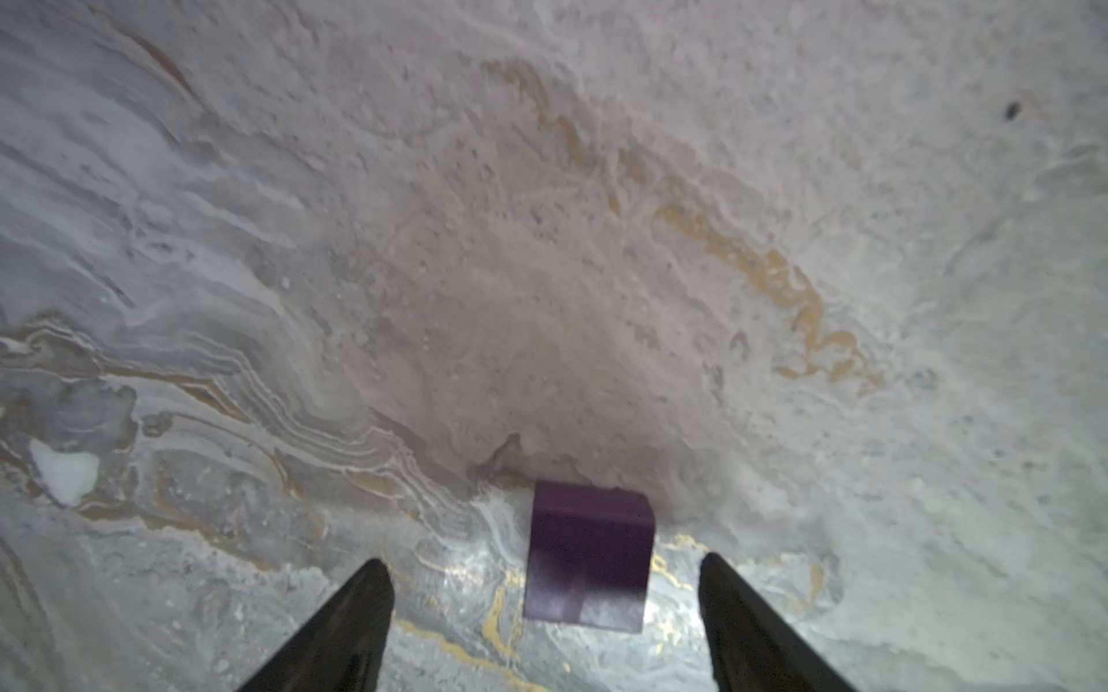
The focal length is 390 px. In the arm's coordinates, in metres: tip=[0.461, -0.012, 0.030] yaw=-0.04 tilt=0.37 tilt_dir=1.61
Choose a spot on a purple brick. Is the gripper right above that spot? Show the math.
Purple brick: at (587, 560)
Where the gripper would land: (545, 573)
Gap right in the image ~ 0.011 m
Gap up in the image ~ 0.004 m
Image right, in the arm's axes = (cos(yaw), sin(yaw)) = (cos(-0.04), sin(-0.04)) = (0.999, -0.040)
Image up, in the arm's axes = (-sin(yaw), cos(yaw)) = (0.040, 0.999)
Move = gap right * image right + gap up * image up = 0.011 * (0.999, -0.040) + 0.004 * (0.040, 0.999) = (0.011, 0.004) m
Target = tip + move = (0.461, -0.012) + (0.011, 0.004) = (0.472, -0.008) m
Distance to move = sqrt(0.011**2 + 0.004**2) = 0.012 m
Lined up (within 0.02 m)? 0.012 < 0.02, so yes
